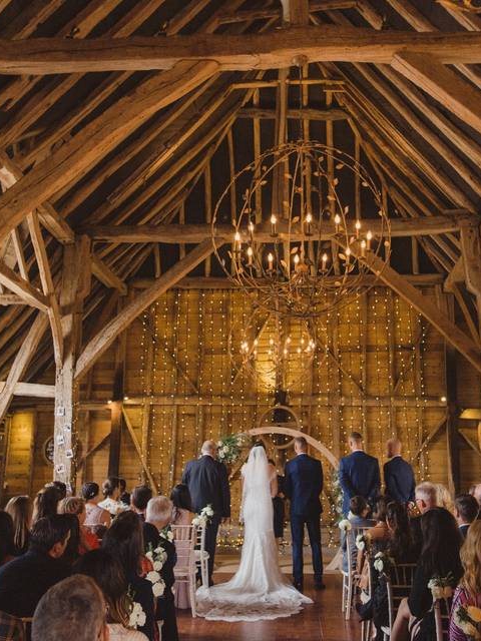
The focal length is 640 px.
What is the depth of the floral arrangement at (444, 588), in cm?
333.6
